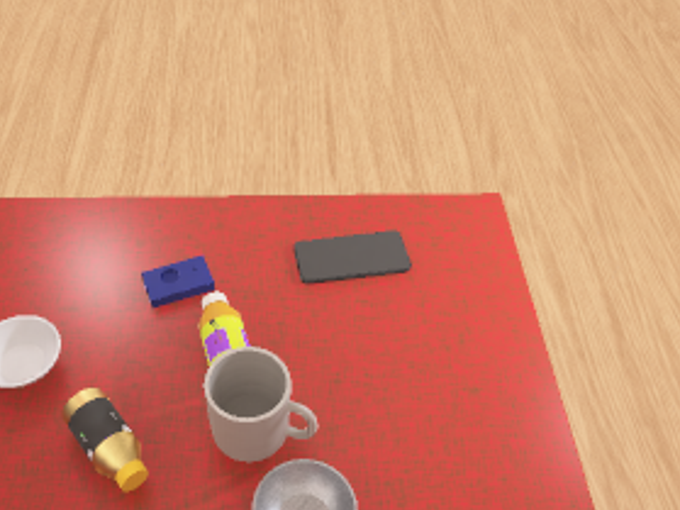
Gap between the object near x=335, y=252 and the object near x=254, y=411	0.165 m
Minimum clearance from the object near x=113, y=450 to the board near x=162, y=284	0.137 m
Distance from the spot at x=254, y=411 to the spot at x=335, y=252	0.248 m
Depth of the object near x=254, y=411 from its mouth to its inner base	0.083 m
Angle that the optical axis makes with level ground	49°
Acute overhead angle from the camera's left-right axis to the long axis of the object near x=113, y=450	49°
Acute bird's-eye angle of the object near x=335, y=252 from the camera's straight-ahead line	74°
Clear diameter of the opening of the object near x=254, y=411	0.078 m
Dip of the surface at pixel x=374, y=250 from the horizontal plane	0°
